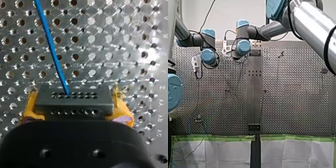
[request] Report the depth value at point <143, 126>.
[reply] ~27.3 centimetres
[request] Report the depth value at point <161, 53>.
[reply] ~25.4 centimetres
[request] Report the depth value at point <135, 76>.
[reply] ~25.9 centimetres
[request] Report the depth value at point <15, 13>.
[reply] ~24.2 centimetres
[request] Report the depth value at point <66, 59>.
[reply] ~25.3 centimetres
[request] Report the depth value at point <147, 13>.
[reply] ~24.6 centimetres
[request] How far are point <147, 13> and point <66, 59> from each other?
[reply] ~10.7 centimetres
